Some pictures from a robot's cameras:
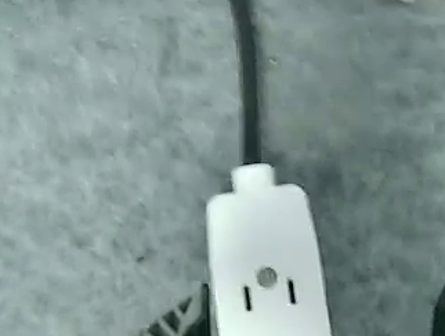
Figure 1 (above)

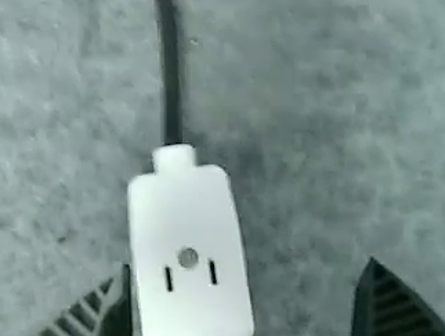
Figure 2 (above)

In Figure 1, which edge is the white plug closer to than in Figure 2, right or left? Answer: Right
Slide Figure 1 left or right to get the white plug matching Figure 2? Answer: Left
